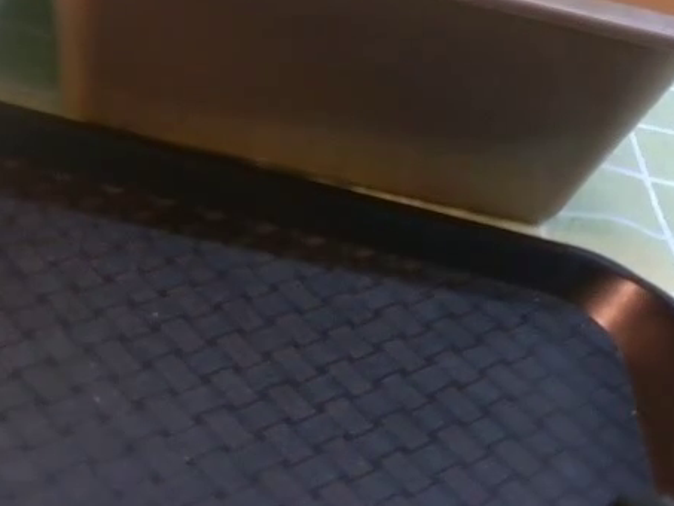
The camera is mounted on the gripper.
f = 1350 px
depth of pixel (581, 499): 33.9 cm
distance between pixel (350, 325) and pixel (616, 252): 11.6 cm
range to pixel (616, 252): 44.5 cm
